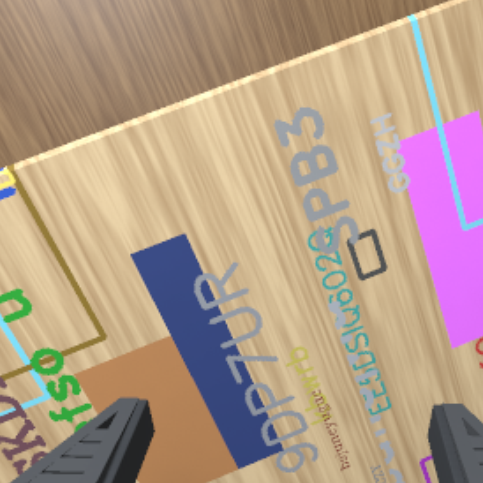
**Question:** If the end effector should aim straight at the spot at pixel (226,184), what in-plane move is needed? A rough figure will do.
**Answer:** Left 27 millimetres, up 23 millimetres.

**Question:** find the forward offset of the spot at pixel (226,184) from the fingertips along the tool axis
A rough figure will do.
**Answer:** 89 millimetres.

